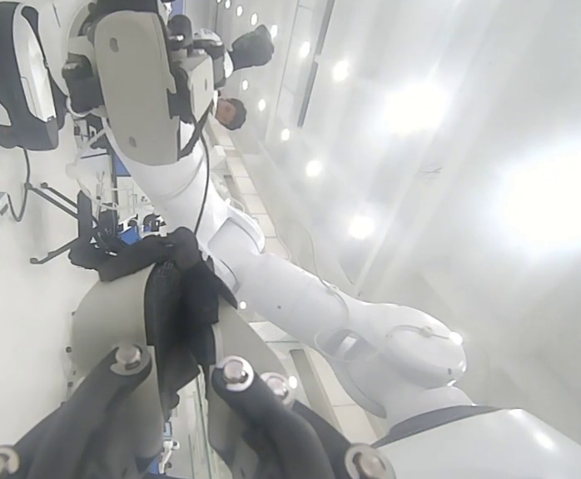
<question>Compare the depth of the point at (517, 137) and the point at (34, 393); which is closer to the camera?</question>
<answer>the point at (34, 393)</answer>
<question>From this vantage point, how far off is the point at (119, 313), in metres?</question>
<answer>0.10 m</answer>
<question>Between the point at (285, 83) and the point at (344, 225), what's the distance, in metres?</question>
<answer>2.74 m</answer>
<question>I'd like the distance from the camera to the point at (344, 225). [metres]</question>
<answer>6.00 m</answer>
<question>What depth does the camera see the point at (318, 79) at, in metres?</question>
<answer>6.23 m</answer>
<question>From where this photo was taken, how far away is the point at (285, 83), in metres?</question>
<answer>6.84 m</answer>
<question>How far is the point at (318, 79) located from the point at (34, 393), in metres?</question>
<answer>5.74 m</answer>
